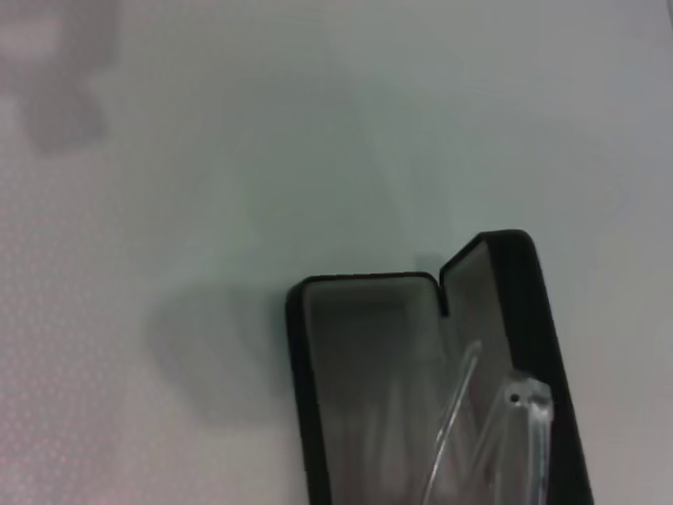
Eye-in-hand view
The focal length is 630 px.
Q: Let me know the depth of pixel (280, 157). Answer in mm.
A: 265 millimetres.
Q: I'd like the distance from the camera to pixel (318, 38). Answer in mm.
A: 295 millimetres.
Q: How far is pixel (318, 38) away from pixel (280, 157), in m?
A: 0.068 metres.
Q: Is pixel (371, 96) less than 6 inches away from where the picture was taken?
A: No.
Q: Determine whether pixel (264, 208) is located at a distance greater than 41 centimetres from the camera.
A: No.
